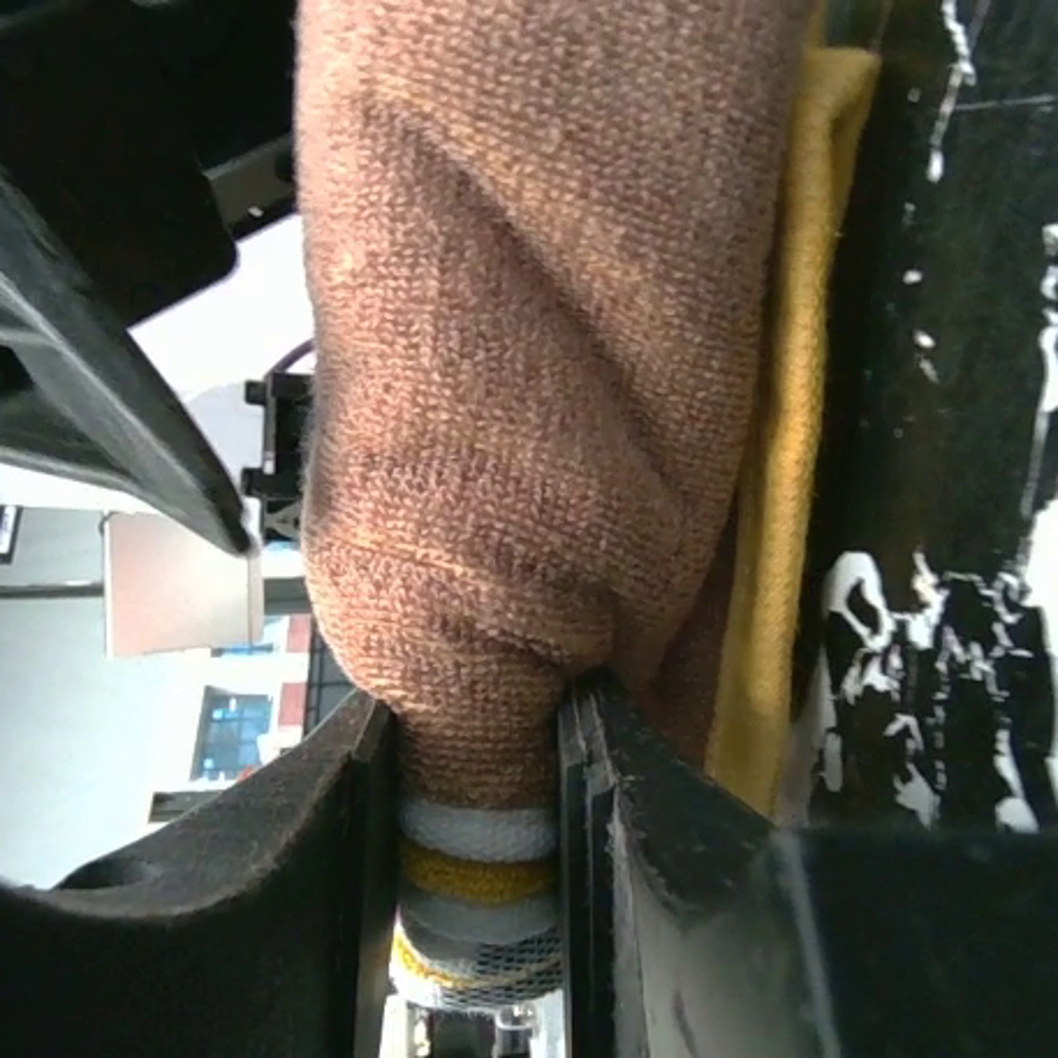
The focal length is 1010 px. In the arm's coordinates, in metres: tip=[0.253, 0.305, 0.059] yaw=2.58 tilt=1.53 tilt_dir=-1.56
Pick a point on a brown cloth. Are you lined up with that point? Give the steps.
Brown cloth: pixel (545, 137)
Where the gripper would land, going straight down: (792, 679)
Offset right in the image ≈ 0.052 m (as if seen from straight overhead; perspective puts the point's pixel left of the landing spot)
Offset up in the image ≈ 0.056 m
Image right, in the arm's axes = (cos(yaw), sin(yaw)) = (cos(2.58), sin(2.58)) = (-0.846, 0.533)
Image up, in the arm's axes = (-sin(yaw), cos(yaw)) = (-0.533, -0.846)
Move = offset right · image right + offset up · image up = 0.052 · (-0.846, 0.533) + 0.056 · (-0.533, -0.846) = (-0.074, -0.020) m
Target = tip + move = (0.253, 0.305) + (-0.074, -0.020) = (0.179, 0.285) m
Distance to move = √((-0.074)² + (-0.020)²) = 0.077 m
Lined up (within 0.02 m)? 0.077 ≥ 0.02, so no
